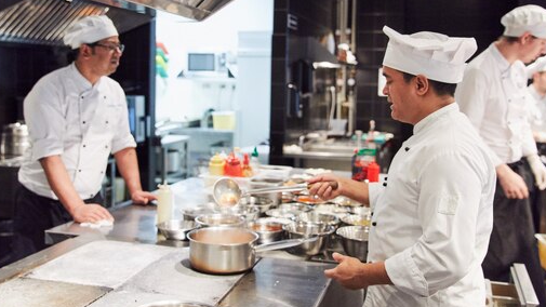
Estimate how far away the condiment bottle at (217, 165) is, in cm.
350.6
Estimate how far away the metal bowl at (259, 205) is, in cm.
293.4
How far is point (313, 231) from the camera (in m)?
2.33
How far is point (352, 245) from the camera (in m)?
2.21
